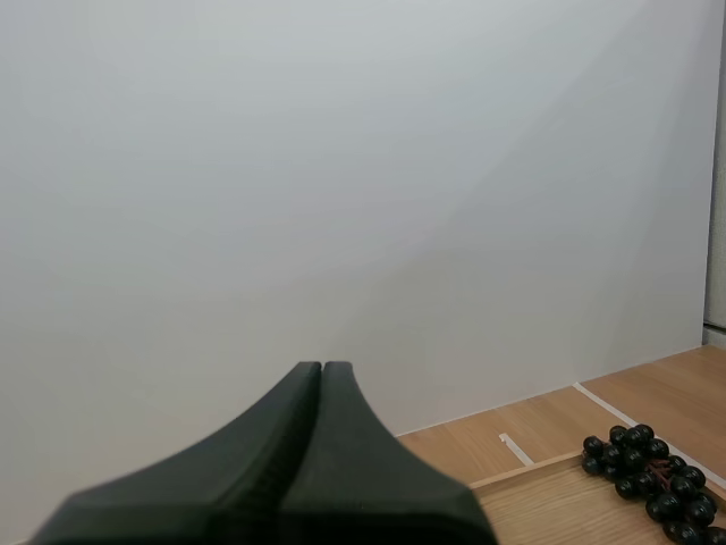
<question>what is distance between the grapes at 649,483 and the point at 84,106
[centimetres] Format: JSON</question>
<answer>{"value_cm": 67.8}</answer>
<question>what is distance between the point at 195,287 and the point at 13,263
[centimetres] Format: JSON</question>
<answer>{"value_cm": 17.9}</answer>
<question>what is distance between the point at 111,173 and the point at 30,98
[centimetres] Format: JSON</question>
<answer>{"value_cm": 9.4}</answer>
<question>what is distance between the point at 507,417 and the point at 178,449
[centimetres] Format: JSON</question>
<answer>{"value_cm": 44.6}</answer>
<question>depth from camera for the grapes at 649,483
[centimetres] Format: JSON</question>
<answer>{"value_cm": 43.5}</answer>
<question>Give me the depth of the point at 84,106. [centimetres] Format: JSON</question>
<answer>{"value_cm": 43.6}</answer>
